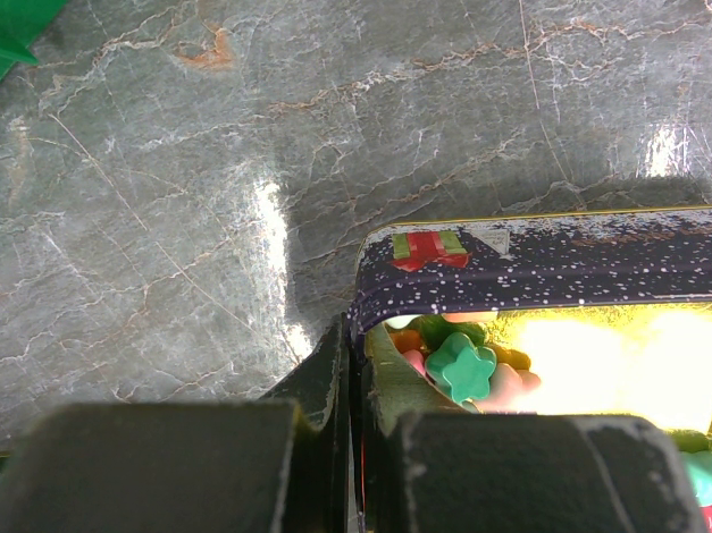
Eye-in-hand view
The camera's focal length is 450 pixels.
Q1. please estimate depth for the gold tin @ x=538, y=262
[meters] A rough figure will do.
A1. 0.11 meters

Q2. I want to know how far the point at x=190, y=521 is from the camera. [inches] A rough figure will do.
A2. 1 inch

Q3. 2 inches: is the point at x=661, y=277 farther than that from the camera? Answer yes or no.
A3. Yes

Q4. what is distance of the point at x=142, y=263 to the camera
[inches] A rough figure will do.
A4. 7 inches

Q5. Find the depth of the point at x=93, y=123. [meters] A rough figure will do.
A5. 0.15 meters

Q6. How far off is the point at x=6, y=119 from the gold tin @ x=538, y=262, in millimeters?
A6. 175 millimeters

